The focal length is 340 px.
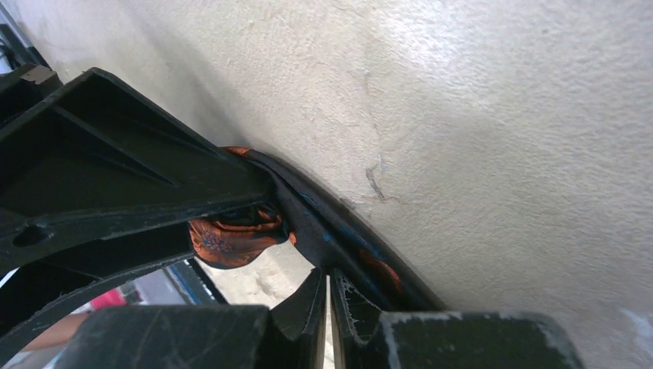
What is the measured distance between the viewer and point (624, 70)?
0.191ft

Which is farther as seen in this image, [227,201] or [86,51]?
[86,51]

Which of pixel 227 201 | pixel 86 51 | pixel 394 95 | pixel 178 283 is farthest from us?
pixel 178 283

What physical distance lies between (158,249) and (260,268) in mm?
81

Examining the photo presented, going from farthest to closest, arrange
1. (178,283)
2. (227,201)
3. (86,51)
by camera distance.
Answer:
(178,283), (86,51), (227,201)

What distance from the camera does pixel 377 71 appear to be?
93 mm

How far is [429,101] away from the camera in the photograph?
86 millimetres

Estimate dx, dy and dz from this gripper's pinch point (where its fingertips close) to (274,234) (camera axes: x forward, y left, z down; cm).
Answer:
(0.6, 2.4, -1.5)

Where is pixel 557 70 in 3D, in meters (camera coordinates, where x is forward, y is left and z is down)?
(0.065, -0.044, -0.023)

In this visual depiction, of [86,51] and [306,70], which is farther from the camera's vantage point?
[86,51]

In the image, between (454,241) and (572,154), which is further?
(454,241)

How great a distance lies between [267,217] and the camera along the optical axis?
5.92 inches

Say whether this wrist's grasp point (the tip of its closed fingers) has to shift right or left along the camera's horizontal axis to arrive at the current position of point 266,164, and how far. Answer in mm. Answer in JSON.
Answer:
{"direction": "left", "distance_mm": 26}

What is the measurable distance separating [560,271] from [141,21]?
215mm

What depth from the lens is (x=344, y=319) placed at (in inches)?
3.28

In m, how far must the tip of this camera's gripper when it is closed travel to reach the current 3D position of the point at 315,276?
0.021

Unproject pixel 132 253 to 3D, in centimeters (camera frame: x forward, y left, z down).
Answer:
(14.6, 8.8, 2.8)

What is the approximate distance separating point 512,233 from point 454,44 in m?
0.050

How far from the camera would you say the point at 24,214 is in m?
0.101

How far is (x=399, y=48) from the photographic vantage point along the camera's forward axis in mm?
85

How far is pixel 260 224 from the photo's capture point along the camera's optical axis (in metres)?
0.149

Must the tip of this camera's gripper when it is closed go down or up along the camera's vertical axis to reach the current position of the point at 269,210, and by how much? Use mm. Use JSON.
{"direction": "up", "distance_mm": 26}

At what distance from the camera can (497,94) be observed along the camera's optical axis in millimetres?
74

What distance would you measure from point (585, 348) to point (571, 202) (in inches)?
1.73

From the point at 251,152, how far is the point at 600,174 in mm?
123

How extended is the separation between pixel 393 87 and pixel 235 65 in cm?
7.6

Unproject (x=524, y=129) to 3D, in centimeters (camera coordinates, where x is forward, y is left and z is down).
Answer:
(7.4, -4.3, -1.3)
